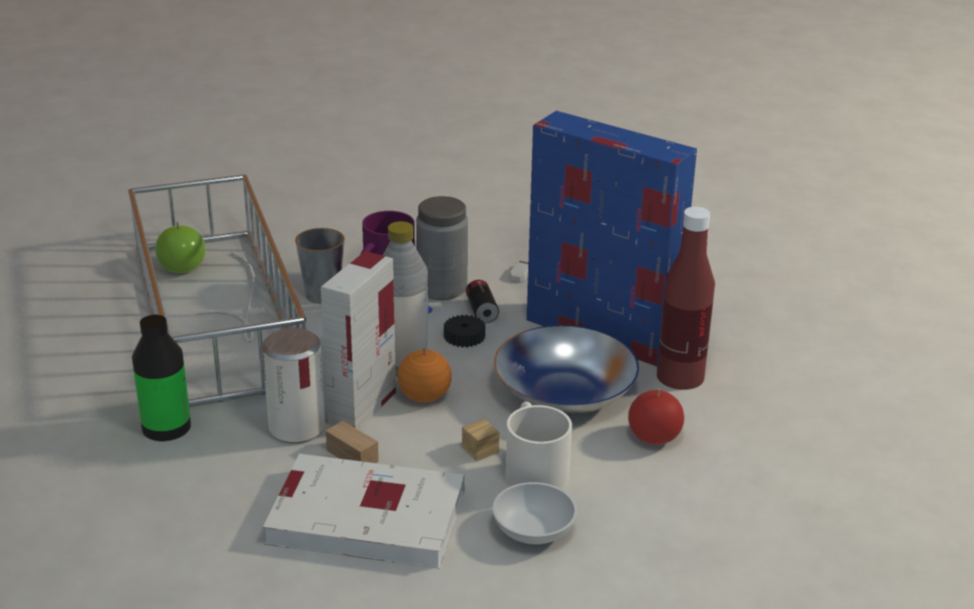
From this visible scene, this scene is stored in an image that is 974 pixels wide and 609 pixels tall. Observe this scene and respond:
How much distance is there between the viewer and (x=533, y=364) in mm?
1759

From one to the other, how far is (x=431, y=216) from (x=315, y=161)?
50.0 cm

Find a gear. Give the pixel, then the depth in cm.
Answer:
(464, 330), 181.3 cm

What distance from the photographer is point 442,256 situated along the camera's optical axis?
187.1cm

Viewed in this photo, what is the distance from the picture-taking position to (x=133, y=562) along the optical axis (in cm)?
144.9

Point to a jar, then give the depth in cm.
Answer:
(444, 245), 186.2 cm

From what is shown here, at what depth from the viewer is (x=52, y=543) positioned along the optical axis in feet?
4.83

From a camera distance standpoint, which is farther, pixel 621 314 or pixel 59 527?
pixel 621 314

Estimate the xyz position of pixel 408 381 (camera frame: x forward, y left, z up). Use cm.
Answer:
(167.2, 9.4, -9.2)

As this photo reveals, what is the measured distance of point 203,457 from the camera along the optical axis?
160.3 cm

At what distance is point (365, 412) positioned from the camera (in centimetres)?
165.7

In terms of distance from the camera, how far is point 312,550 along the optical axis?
1468 mm

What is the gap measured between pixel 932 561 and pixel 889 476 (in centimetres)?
14.3

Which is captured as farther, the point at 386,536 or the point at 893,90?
the point at 893,90

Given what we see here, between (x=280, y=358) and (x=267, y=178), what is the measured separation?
28.41 inches

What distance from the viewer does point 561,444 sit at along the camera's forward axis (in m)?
1.52

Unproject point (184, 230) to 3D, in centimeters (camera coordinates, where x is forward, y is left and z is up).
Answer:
(194.1, 41.9, 10.3)

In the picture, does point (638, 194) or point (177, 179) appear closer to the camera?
point (638, 194)

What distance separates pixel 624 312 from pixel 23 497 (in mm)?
748
